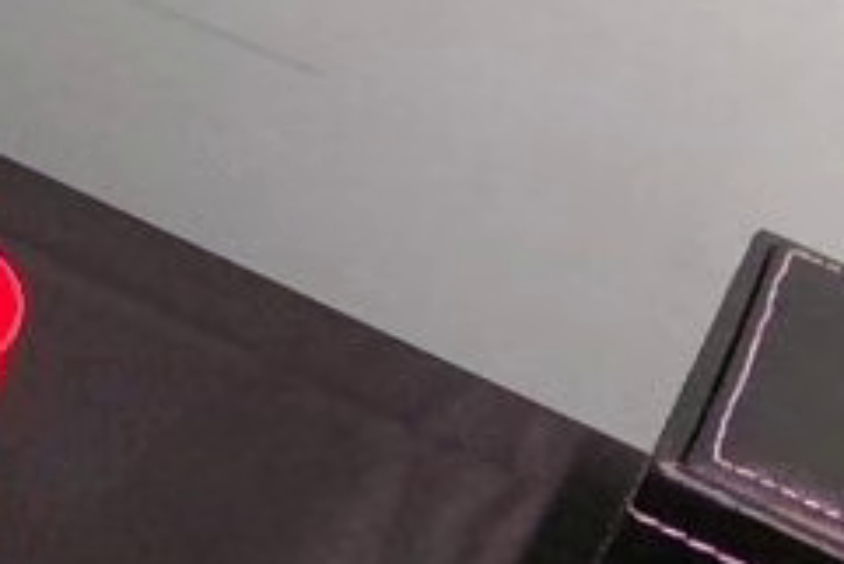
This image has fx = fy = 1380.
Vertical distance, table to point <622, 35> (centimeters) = 4.0
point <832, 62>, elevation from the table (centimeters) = 6.7
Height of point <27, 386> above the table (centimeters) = 0.0
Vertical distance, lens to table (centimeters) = 21.3
